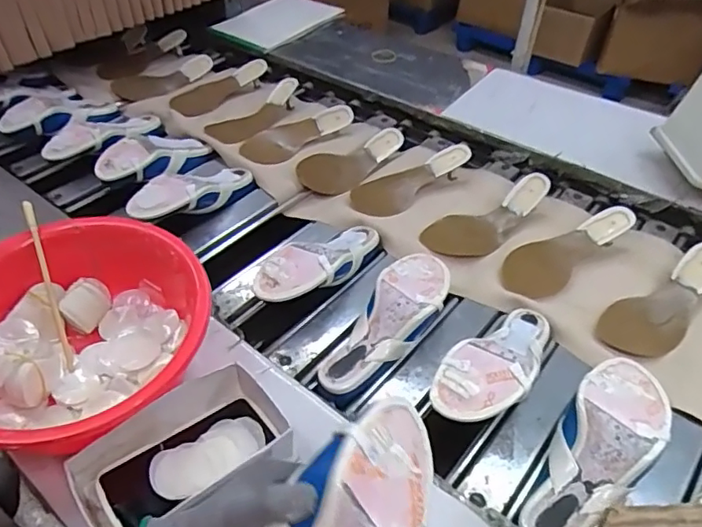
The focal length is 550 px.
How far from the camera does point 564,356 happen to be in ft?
2.353

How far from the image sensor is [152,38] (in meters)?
1.388

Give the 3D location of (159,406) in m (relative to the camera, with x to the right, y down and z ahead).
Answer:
(-0.191, 0.142, 0.538)

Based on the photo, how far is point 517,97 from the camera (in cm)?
113.0

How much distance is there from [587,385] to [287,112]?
2.683 ft

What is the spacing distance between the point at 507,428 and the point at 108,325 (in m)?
0.478

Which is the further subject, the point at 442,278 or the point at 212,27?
the point at 212,27

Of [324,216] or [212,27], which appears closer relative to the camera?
[324,216]

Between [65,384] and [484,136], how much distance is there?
0.822m

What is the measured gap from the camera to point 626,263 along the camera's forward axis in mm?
833

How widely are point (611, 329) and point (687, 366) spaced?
0.304ft

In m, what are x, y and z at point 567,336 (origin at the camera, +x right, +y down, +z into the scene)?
(0.278, 0.094, 0.731)

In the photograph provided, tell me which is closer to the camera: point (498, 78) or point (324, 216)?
point (324, 216)

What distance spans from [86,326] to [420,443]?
0.427 metres

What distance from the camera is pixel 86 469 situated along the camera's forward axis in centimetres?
50.5

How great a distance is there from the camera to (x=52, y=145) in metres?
0.946

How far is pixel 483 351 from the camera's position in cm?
63.0

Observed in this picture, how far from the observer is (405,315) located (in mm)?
674

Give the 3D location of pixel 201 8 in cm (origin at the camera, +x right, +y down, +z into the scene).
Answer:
(-38.6, -65.8, 140.3)

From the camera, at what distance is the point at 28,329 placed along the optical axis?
600 mm

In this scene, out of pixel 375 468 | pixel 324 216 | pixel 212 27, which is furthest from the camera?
pixel 212 27

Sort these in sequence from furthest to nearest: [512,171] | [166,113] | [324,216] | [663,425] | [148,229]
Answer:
[166,113], [512,171], [324,216], [148,229], [663,425]

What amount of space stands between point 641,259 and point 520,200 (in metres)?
0.191
